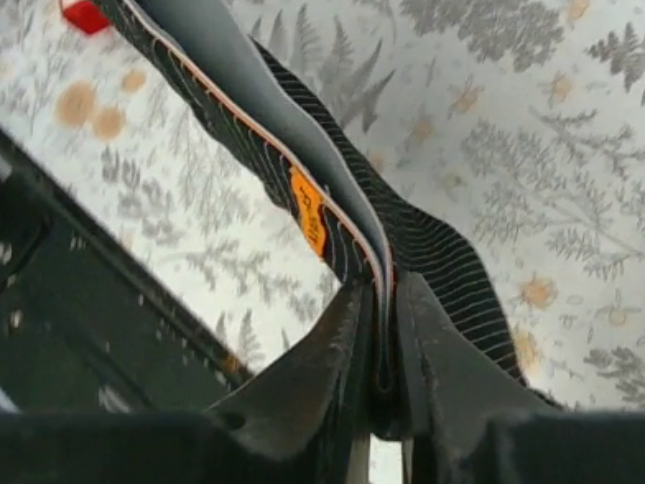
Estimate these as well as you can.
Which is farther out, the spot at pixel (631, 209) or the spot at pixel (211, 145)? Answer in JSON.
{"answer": "spot at pixel (211, 145)"}
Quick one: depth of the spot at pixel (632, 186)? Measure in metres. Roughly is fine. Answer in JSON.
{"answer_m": 0.41}
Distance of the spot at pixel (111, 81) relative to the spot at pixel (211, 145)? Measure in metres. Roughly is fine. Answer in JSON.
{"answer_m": 0.12}
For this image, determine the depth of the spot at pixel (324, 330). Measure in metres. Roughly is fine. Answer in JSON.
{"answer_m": 0.11}
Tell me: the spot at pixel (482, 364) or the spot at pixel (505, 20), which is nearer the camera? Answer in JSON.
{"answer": "spot at pixel (482, 364)"}
